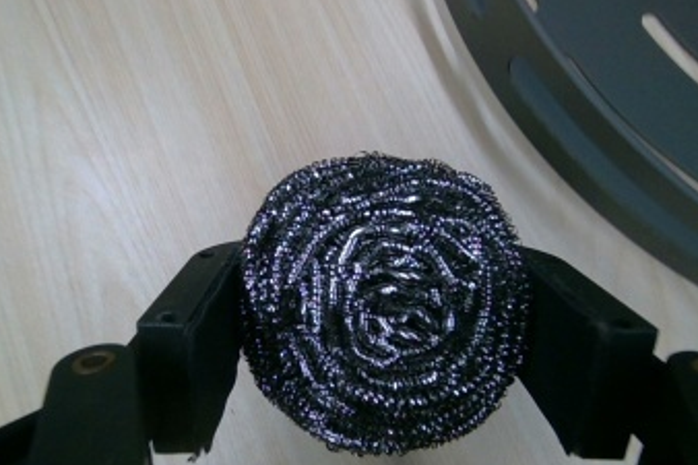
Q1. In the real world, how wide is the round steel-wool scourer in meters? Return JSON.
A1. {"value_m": 0.052}

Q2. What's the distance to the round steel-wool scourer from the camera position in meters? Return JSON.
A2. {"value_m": 0.079}

